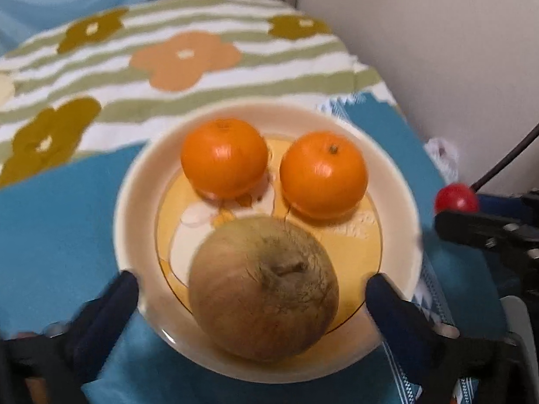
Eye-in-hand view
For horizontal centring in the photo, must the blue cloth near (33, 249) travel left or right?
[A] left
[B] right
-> [B] right
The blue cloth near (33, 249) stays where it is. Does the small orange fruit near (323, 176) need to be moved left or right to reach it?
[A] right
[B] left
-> [B] left
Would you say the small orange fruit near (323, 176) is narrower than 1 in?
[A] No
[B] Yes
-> [A] No
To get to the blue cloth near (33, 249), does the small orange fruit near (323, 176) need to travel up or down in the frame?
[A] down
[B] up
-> [A] down
